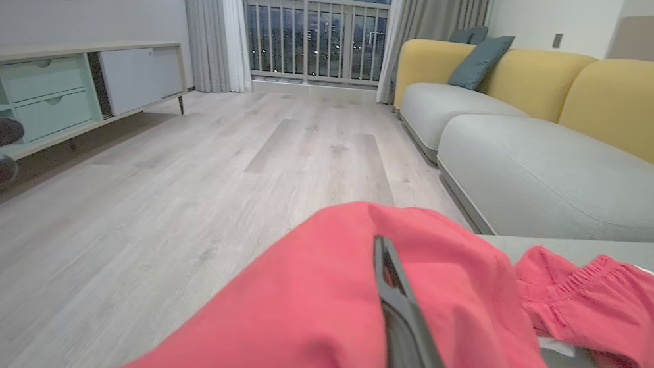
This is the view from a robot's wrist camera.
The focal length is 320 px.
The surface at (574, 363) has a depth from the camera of 0.28 m.
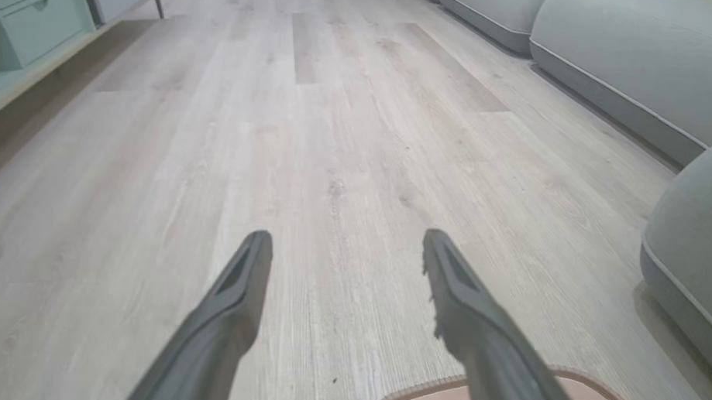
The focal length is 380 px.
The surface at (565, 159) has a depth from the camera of 1.08 m.
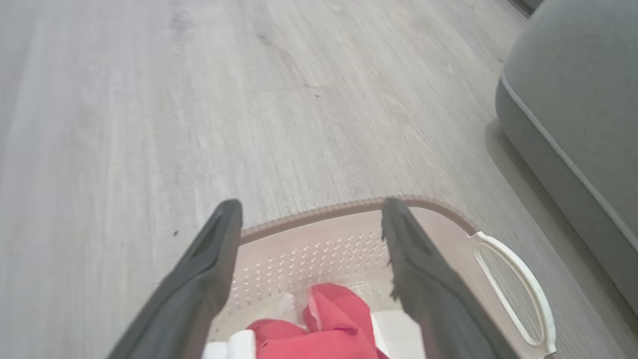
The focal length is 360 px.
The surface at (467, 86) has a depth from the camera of 0.76 m.
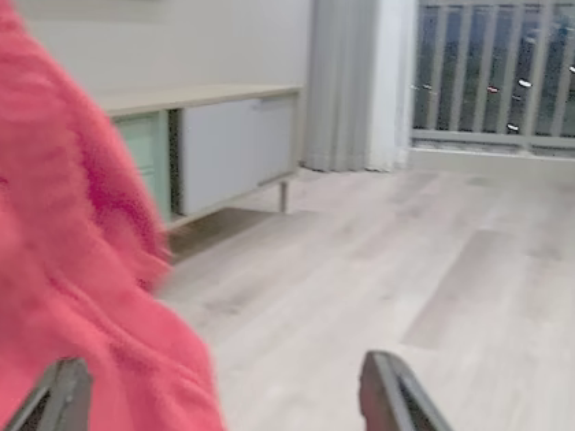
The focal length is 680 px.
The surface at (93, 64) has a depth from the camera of 2.12 m.
